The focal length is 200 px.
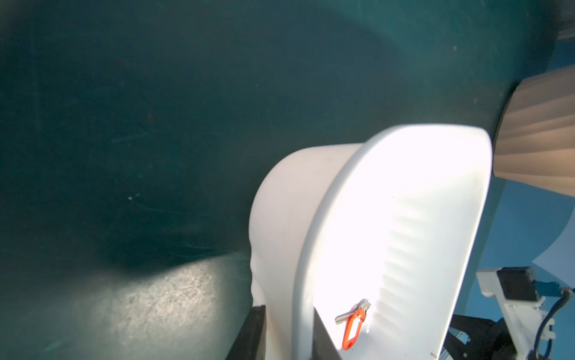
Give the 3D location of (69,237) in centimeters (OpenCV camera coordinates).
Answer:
(-8.2, 1.7, 7.7)

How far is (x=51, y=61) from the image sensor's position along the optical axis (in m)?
0.065

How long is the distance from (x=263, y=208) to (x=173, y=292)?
0.062 m

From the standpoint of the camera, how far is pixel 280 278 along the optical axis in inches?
2.94

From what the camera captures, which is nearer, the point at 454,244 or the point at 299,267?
the point at 299,267

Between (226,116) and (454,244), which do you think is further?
(454,244)

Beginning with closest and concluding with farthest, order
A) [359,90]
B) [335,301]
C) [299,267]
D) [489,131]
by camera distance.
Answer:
[299,267]
[359,90]
[335,301]
[489,131]

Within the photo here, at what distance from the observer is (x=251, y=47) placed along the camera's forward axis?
9.5 cm

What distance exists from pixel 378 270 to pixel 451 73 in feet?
0.649

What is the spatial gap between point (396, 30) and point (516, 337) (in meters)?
0.333

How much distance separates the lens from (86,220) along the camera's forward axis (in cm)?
7.8

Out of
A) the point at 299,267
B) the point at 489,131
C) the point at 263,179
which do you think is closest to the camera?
the point at 299,267

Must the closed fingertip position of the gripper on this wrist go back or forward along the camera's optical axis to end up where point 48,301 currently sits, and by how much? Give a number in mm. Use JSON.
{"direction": "back", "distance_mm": 18}

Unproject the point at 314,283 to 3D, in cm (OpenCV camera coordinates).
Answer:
(0.9, 2.8, 6.3)

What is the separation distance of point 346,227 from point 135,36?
0.498 ft

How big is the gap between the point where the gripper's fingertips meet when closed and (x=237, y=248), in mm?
40

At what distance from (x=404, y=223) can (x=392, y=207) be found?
1.6 centimetres

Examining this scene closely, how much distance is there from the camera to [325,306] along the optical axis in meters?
0.168

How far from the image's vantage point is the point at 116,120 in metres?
0.076

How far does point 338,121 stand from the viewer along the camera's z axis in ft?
0.448

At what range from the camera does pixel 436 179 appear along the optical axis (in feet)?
0.436

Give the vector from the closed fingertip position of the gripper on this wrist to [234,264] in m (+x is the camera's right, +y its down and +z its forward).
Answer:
(-0.030, -0.009, 0.024)

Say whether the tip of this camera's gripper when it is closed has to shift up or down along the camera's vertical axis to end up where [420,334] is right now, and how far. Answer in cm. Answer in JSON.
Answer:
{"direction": "down", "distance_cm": 7.0}

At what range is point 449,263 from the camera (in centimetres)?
15.5

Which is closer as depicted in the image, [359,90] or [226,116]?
[226,116]

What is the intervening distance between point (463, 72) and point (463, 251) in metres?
0.183

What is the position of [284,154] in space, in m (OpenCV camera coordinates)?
(0.000, -0.019, 0.119)
